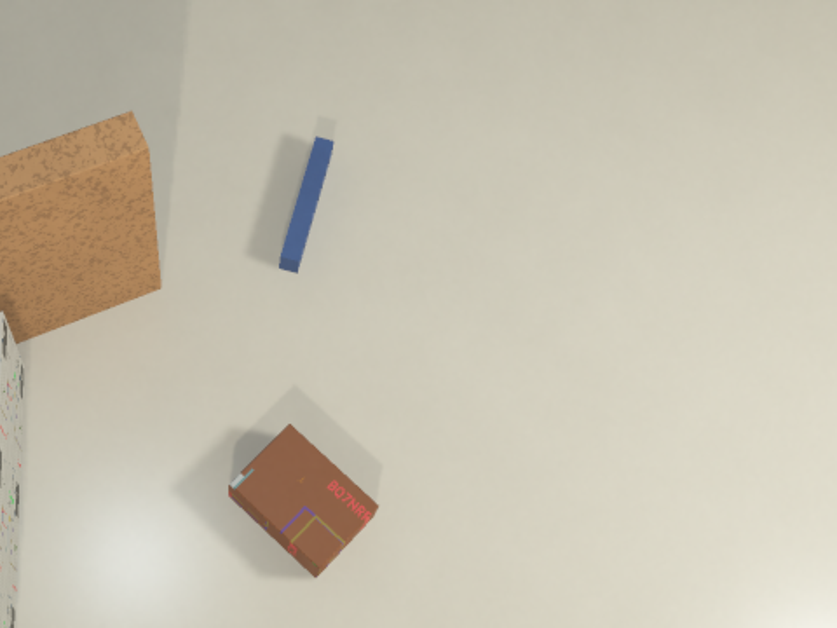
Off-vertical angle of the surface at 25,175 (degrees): 90
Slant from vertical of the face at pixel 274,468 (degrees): 90
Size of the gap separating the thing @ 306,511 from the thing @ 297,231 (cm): 11.9
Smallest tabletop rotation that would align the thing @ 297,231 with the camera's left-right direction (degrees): 77
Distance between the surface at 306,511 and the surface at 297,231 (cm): 20.0
